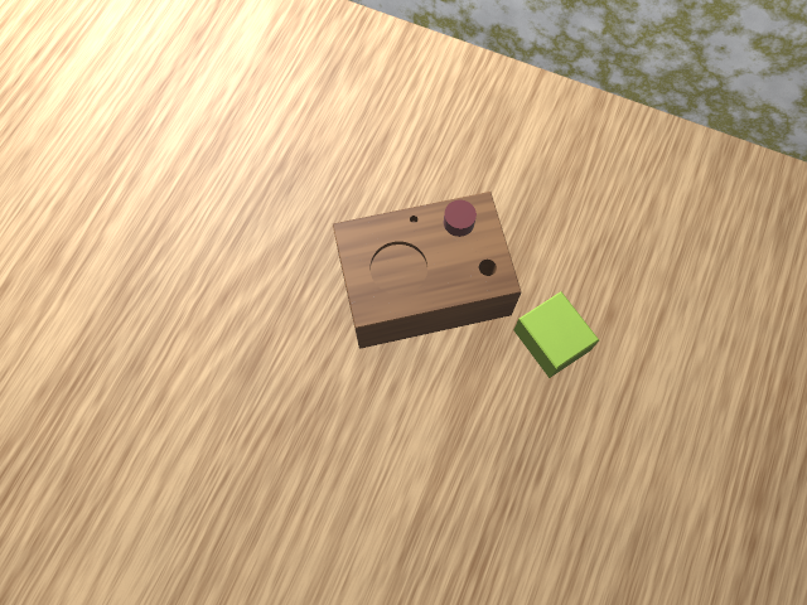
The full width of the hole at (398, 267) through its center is 3.2 centimetres.
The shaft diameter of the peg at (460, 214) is 1.8 centimetres.
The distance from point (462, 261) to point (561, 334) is 6.9 centimetres.
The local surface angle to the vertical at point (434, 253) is 90 degrees.
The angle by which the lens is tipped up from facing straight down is 20 degrees.
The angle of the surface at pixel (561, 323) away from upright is 90 degrees.
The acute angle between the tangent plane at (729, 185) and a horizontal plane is 0 degrees.
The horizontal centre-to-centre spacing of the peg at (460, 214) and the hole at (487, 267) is 3.1 centimetres.
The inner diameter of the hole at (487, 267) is 1.0 centimetres.
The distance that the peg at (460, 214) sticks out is 1.0 centimetres.
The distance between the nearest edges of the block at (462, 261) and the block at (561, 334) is 0.8 centimetres.
